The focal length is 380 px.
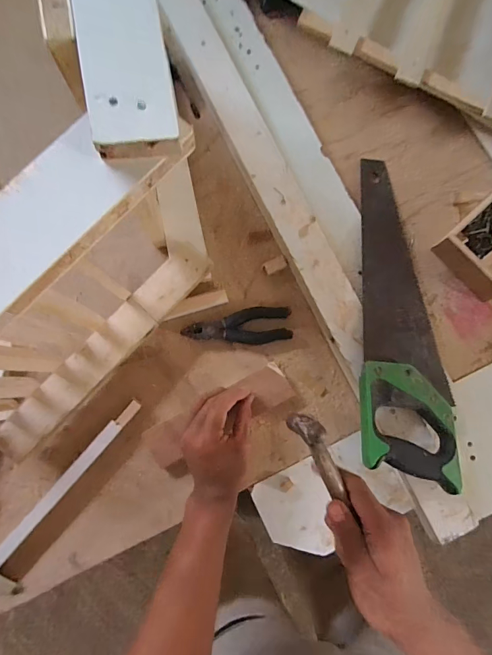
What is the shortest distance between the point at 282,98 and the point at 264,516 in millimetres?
578

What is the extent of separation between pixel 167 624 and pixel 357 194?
0.559 metres

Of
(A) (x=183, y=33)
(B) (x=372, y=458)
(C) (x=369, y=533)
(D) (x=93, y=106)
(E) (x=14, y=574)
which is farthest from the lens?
(A) (x=183, y=33)

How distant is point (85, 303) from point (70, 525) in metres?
0.293

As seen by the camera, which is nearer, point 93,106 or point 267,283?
point 93,106

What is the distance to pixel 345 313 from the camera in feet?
1.586

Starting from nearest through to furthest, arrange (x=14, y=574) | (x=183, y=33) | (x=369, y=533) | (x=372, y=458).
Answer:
(x=369, y=533)
(x=372, y=458)
(x=14, y=574)
(x=183, y=33)

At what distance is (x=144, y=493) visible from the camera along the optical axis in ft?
1.624

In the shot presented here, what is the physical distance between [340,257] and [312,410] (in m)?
0.209

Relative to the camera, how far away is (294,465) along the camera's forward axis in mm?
499

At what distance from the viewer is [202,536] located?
413 millimetres

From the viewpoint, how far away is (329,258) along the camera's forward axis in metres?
0.492

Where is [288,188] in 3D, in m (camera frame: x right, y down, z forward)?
(0.057, -0.186, 0.504)

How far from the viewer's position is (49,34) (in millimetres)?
202

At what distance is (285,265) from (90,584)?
52.57 inches

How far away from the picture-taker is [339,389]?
513mm

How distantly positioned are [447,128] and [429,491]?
1.611 ft

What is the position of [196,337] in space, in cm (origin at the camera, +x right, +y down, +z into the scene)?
(-6.6, 1.4, 50.5)

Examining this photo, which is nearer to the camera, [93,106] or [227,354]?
[93,106]

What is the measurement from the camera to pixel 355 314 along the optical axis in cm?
48.2

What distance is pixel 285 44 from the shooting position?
55.0 centimetres

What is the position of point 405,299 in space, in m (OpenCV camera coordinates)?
(0.204, -0.036, 0.481)

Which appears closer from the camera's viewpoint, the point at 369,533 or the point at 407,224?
the point at 369,533
